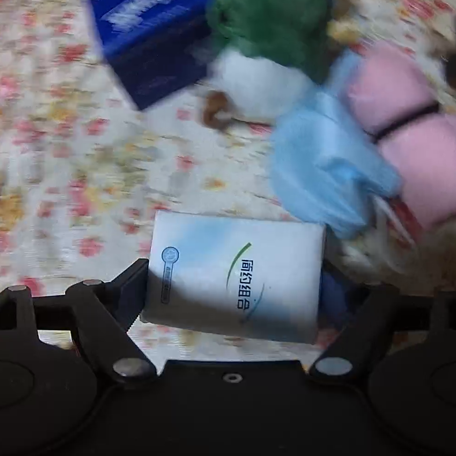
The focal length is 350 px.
closer: the green plush toy near (268, 24) or the blue tissue box near (203, 24) = the green plush toy
the white tissue pack near (235, 276) width, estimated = 2 in
estimated 3D distance, the white tissue pack near (235, 276) to the blue face mask near (322, 170) = 2 in
